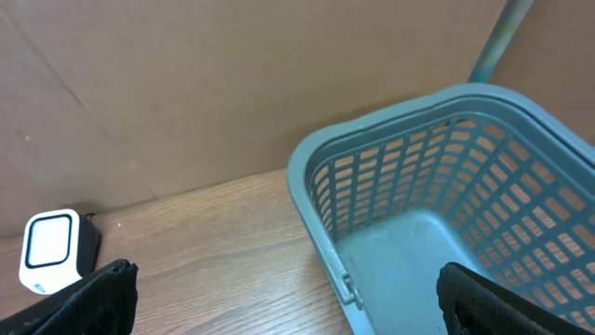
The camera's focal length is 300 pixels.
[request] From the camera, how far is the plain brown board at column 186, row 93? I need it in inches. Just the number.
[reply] 17.9
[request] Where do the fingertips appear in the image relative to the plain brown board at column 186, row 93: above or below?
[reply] below
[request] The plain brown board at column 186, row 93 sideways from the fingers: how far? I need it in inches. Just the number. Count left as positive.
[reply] +6.6
